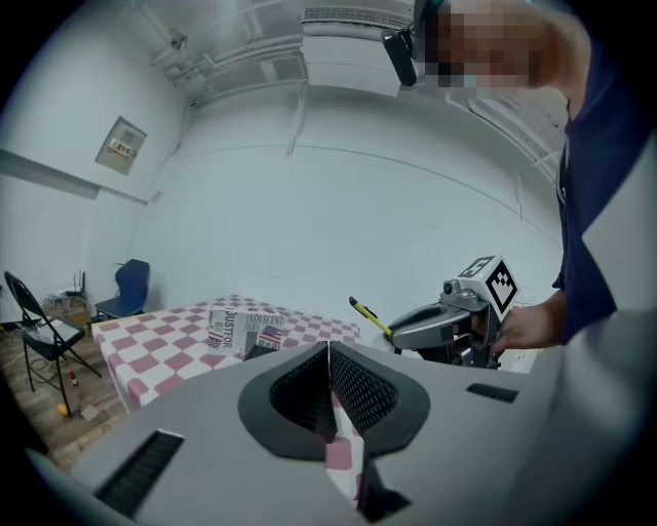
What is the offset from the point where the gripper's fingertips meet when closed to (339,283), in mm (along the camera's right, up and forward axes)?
(77, -91, 1036)

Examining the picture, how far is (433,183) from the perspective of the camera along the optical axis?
43.58 inches

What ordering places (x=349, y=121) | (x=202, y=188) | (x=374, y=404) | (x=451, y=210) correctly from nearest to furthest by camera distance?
(x=374, y=404), (x=451, y=210), (x=349, y=121), (x=202, y=188)

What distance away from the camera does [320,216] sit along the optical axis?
1168 mm

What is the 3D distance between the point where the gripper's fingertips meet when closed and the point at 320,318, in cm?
104.3

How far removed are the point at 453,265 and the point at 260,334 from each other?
142.8cm

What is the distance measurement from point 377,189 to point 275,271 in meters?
1.044

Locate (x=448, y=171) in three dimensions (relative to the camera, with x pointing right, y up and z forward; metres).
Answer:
(1.115, 0.863, 1.097)

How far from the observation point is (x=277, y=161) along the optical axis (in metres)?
1.210

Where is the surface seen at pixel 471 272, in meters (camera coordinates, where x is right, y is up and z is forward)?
(0.208, -0.013, 0.176)

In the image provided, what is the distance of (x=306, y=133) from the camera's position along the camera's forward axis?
3.947 ft

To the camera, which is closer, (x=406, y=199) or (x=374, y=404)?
(x=374, y=404)

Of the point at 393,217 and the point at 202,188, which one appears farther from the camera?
the point at 202,188

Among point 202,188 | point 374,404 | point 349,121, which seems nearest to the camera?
point 374,404

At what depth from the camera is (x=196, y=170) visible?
1.297 meters

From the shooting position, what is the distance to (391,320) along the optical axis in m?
1.111

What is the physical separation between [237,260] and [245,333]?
3.021 ft

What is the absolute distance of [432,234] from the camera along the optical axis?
1.101 meters

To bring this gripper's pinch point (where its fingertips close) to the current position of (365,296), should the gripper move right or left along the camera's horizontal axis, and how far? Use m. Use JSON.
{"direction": "right", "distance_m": 0.277}

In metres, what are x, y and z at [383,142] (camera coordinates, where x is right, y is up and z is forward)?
(0.503, 1.103, 1.148)

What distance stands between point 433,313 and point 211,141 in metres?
2.441

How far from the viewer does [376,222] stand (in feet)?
3.730

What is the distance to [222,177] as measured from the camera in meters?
1.256

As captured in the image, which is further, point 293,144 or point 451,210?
point 293,144

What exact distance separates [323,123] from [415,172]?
0.974m

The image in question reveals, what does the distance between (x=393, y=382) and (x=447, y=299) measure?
0.221 meters

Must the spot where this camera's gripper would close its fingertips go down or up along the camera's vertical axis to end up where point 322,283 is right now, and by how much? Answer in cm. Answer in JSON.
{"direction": "down", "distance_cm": 9.2}
